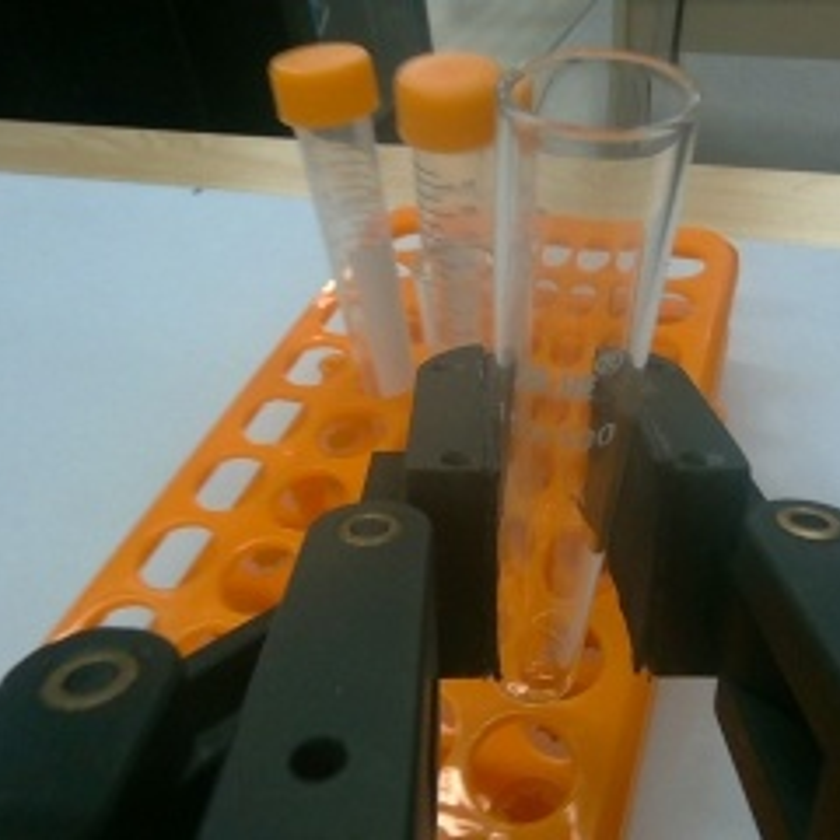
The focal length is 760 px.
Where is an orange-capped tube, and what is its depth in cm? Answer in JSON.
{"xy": [323, 75], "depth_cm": 15.5}
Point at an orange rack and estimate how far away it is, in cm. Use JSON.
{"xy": [537, 761], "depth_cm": 13.3}
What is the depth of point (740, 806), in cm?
17.2
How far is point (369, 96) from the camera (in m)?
0.16
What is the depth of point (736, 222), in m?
0.37
